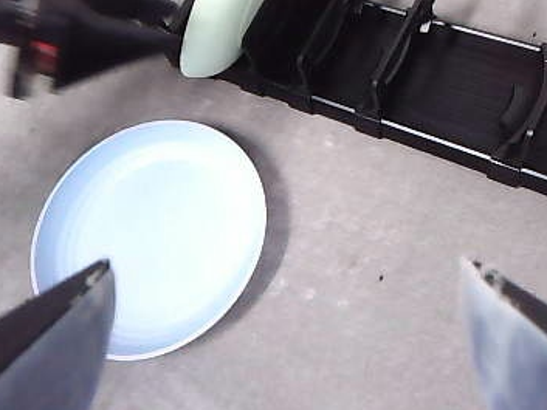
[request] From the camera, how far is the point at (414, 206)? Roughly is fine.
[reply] 54 centimeters.
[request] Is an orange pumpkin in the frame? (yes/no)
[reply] No.
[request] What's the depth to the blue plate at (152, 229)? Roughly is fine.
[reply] 59 centimeters.
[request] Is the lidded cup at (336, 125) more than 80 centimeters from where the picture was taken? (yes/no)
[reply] Lidded cup not visible.
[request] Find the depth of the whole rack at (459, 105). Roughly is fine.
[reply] 55 centimeters.
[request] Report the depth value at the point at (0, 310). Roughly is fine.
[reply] 60 centimeters.
